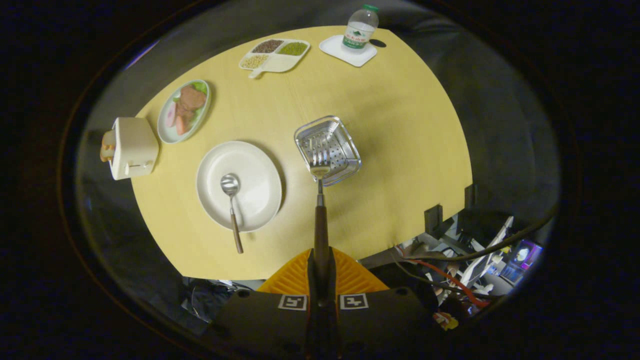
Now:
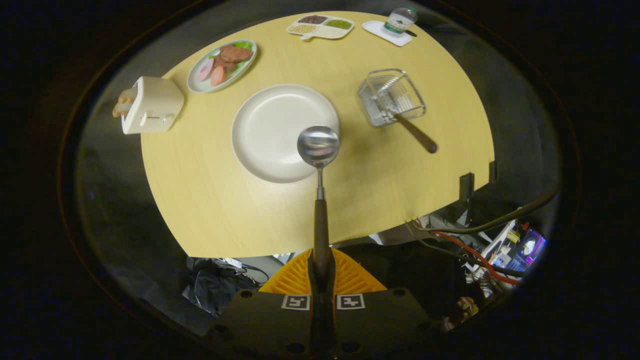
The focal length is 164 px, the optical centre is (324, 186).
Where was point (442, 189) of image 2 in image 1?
[401, 226]
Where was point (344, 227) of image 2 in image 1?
hidden
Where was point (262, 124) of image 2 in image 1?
[221, 178]
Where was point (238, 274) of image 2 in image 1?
[229, 290]
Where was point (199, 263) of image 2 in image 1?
[194, 280]
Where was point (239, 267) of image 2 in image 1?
[230, 284]
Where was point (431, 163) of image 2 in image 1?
[387, 204]
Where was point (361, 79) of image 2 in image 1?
[309, 121]
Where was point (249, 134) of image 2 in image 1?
[212, 186]
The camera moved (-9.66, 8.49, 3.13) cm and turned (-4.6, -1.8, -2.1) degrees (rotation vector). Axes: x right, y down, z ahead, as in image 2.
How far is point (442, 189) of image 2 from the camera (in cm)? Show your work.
Same point in image 1: (401, 226)
Lens distortion: too large to triangulate
Estimated depth ≈ 33.8 cm
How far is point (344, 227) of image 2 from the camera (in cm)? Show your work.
Same point in image 1: hidden, so can't triangulate
Estimated depth ≈ 35.6 cm
